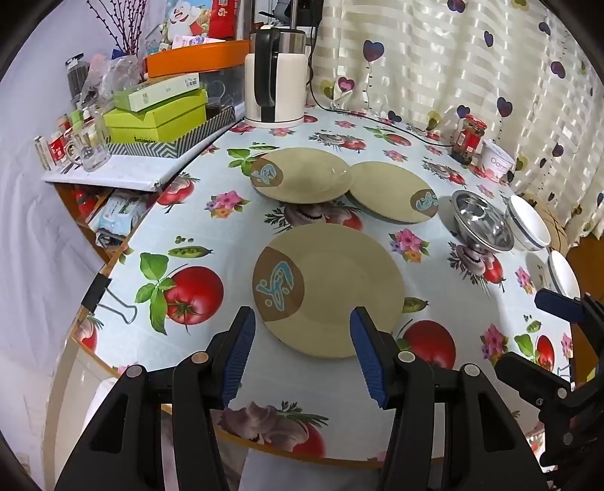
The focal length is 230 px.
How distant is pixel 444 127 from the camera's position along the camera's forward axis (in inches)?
20.64

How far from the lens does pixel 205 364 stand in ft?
0.229

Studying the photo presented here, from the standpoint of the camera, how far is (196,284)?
0.220 metres

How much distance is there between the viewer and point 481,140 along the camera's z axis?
1.451ft

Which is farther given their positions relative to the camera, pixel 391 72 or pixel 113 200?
pixel 113 200

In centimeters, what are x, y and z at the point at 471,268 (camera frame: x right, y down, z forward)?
(23.6, 2.1, 25.7)

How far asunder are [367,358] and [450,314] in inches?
7.63

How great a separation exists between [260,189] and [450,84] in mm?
626

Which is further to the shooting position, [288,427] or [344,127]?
[344,127]

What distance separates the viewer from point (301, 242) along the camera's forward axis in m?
0.251

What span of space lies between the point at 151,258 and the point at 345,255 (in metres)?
0.226

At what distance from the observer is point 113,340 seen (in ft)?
0.555

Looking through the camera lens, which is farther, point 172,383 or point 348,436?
point 348,436

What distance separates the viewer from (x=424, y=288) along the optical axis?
0.234m

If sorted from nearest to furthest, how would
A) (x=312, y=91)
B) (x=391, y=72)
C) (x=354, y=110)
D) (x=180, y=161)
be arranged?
(x=180, y=161)
(x=391, y=72)
(x=312, y=91)
(x=354, y=110)

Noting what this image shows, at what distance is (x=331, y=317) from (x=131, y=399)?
178 mm

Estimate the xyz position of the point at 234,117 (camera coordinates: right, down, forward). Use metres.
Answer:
(-0.167, -0.346, 0.501)

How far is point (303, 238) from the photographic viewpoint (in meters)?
0.253

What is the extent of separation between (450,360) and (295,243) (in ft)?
0.690

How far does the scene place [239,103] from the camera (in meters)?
0.591

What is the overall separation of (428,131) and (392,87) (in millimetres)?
188

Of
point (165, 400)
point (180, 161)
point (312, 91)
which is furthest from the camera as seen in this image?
point (312, 91)

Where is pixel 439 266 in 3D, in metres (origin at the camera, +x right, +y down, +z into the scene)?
(0.176, 0.017, 0.254)
